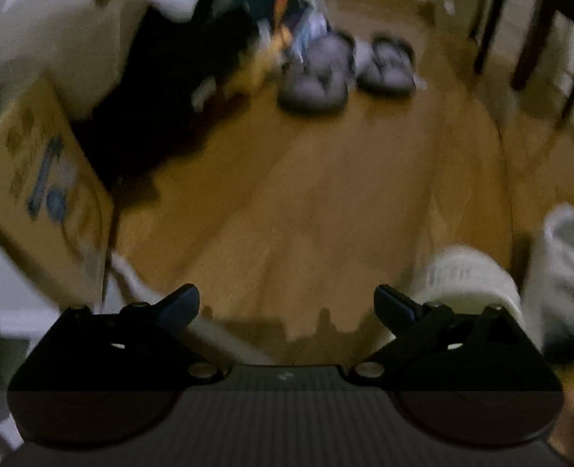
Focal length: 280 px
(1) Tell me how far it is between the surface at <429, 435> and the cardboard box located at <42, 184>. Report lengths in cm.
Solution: 26.4 cm
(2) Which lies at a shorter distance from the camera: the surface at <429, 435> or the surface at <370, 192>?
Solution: the surface at <429, 435>
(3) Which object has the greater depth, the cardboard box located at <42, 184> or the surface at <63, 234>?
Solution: the surface at <63, 234>
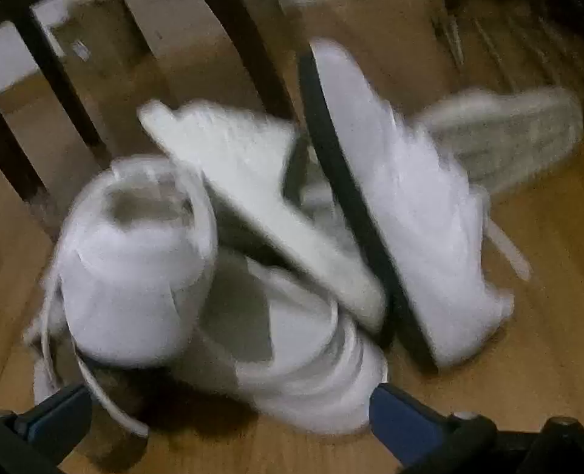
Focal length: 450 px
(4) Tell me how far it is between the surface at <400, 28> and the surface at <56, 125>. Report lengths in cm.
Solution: 101.1 cm
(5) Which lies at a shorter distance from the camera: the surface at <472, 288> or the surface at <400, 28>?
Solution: the surface at <472, 288>
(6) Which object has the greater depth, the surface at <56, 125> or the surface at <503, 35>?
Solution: the surface at <56, 125>
